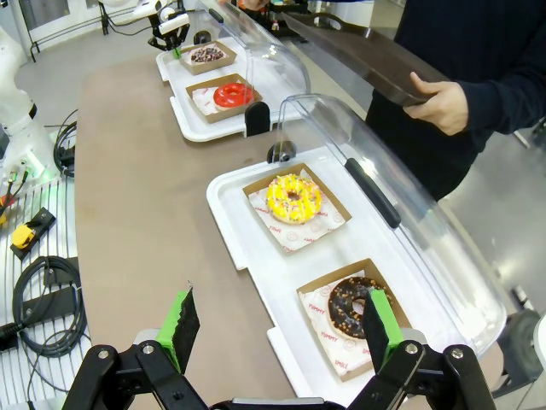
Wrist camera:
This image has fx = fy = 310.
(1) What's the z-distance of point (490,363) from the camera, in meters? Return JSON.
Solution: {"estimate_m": 0.377}
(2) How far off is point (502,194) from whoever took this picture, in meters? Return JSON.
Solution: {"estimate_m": 1.842}
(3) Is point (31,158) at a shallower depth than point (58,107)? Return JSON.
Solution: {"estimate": true}
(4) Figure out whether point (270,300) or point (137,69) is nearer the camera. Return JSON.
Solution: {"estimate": "point (270,300)"}
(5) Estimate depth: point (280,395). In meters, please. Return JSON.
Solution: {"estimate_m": 0.361}
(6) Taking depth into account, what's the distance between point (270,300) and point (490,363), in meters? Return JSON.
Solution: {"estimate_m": 0.390}
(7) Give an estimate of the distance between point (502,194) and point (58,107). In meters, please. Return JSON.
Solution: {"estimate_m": 3.591}
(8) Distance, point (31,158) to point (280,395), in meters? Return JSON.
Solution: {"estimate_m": 0.845}
